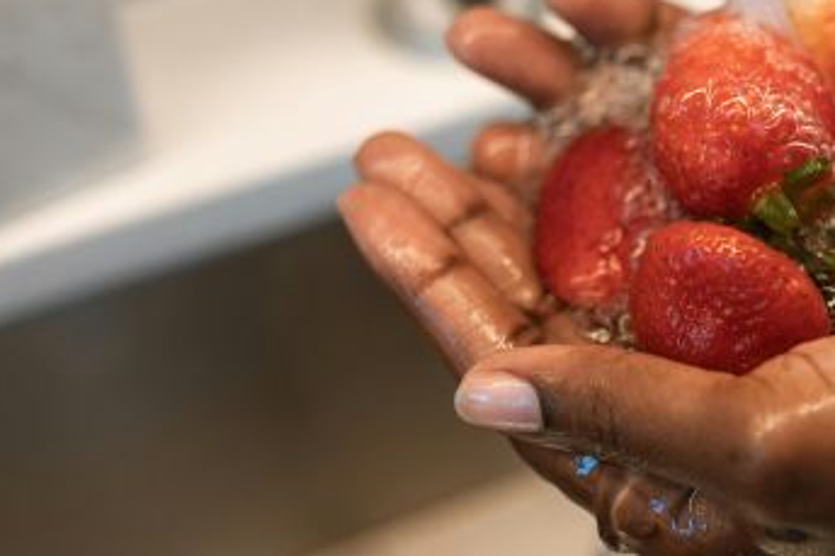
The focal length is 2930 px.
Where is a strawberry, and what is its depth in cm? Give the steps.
Location: (722, 299)
Edges: (632, 282), (831, 321)
Size in the image = √((831 - 632)² + (321 - 282)²) = 203 px
True size ≈ 3.5 cm
Distance from the camera = focal length × true size / size in the image = 2930 × 3.5 / 203 = 50.5 cm
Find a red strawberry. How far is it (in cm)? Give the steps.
Location: (739, 115)
Edges: (659, 168), (814, 66)
Size in the image = √((814 - 659)² + (168 - 66)²) = 186 px
True size ≈ 3.4 cm
Distance from the camera = focal length × true size / size in the image = 2930 × 3.4 / 186 = 53.6 cm
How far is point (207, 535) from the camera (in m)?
0.673
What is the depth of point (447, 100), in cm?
63.9
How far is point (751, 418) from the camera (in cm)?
46.6
